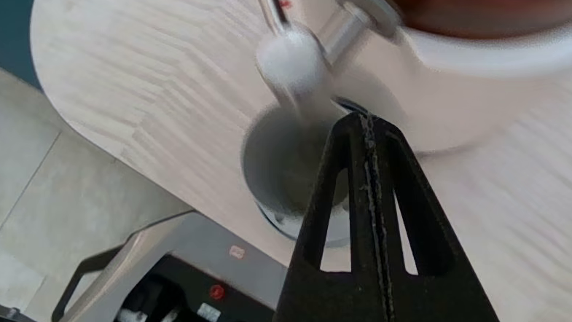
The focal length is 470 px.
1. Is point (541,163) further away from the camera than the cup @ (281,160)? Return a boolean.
True
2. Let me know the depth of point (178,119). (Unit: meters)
0.468 m.
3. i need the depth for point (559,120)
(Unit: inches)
16.2 in.
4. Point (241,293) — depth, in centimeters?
97.1 cm.
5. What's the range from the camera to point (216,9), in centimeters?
47.9 cm.
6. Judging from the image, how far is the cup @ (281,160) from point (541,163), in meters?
0.264 m.
